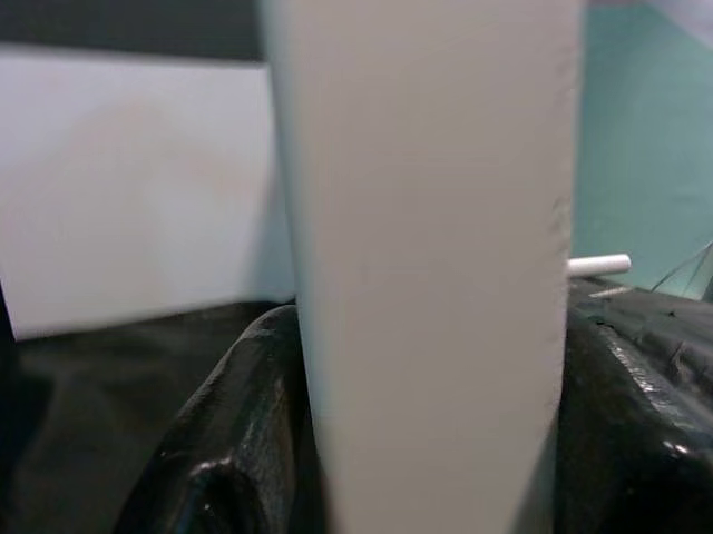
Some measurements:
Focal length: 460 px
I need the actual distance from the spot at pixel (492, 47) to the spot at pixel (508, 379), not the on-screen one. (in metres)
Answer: 0.045 m
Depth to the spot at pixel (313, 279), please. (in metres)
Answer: 0.061 m
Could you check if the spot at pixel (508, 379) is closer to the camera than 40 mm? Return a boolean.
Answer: false
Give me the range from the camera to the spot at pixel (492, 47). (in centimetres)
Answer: 5.6 cm
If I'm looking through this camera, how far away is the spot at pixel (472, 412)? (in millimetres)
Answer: 66 mm
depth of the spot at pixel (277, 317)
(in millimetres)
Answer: 82 mm
